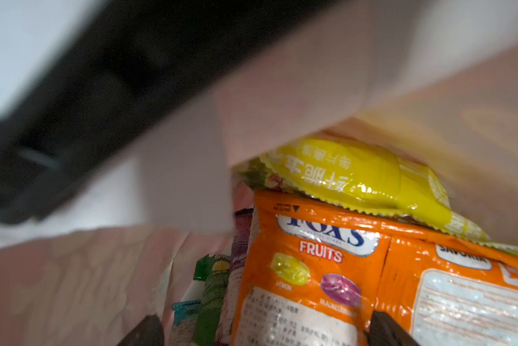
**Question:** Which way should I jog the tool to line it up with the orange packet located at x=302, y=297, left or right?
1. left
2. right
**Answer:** 2. right

